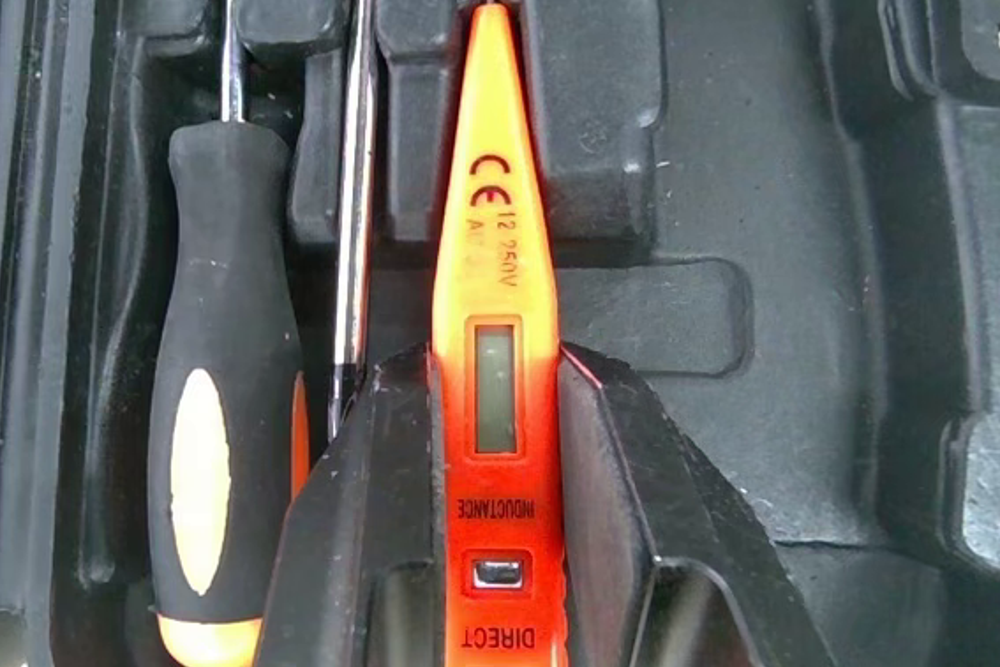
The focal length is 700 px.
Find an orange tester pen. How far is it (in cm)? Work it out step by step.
Location: (494, 346)
Endpoints: (433, 325), (555, 321)
Apparent span = √((555 - 433)² + (325 - 321)²) = 122 px
True span ≈ 1.6 cm
Depth = focal length × true span / apparent span = 700 × 1.6 / 122 = 9.2 cm
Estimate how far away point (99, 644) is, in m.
0.10
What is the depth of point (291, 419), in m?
0.10
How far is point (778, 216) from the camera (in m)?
0.11
